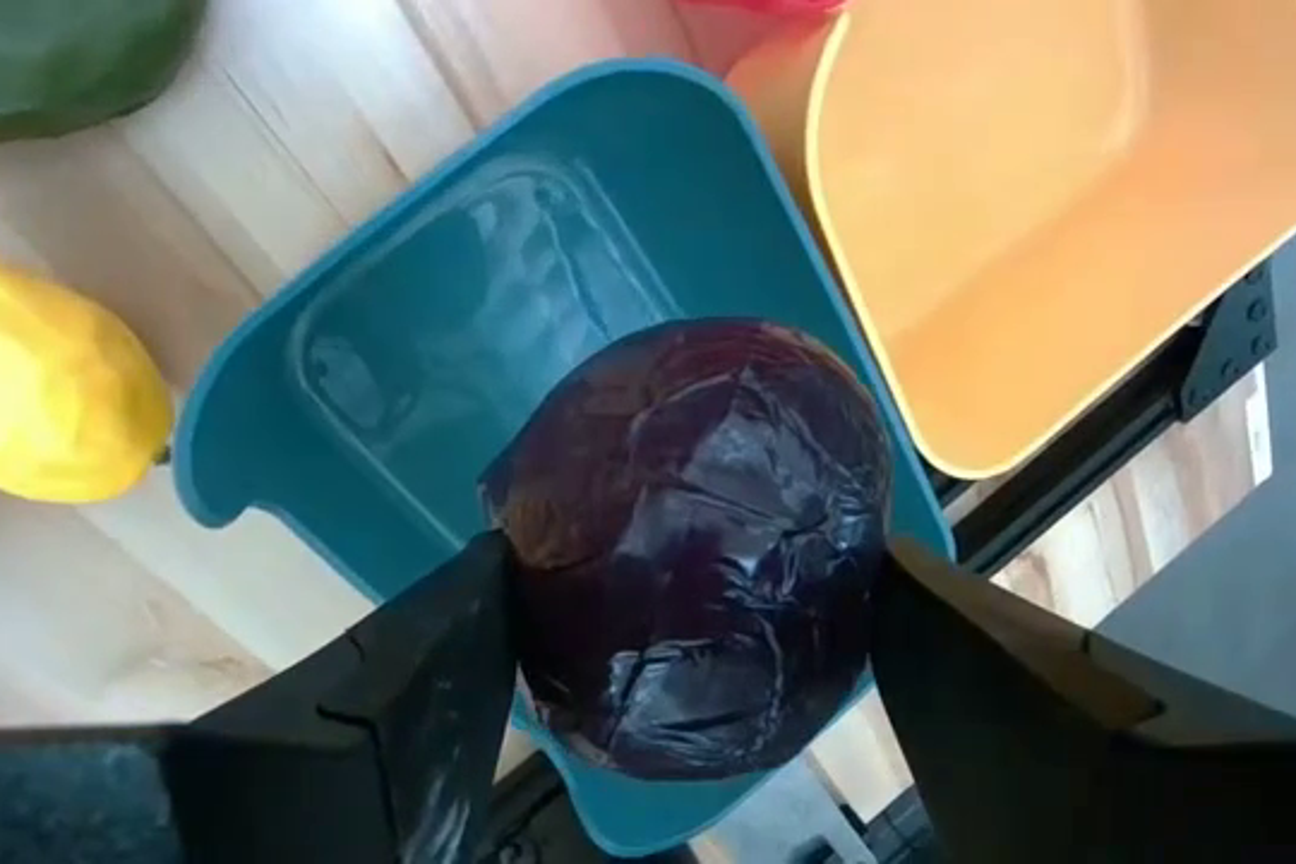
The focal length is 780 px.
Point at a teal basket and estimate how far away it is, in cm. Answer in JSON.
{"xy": [610, 224], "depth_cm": 24.2}
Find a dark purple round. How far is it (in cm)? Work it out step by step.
Pixel: (685, 488)
Edges: (652, 329), (753, 769)
Size in pixels = sqrt((753 - 652)**2 + (769 - 329)**2) = 451 px
Physical size ~ 5.5 cm
Depth = focal length * physical size / size in pixels = 780 * 5.5 / 451 = 9.5 cm
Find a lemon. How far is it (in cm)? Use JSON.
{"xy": [1, 380], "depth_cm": 16.4}
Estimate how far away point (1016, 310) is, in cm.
28.4
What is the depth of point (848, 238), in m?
0.282
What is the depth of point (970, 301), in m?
0.298
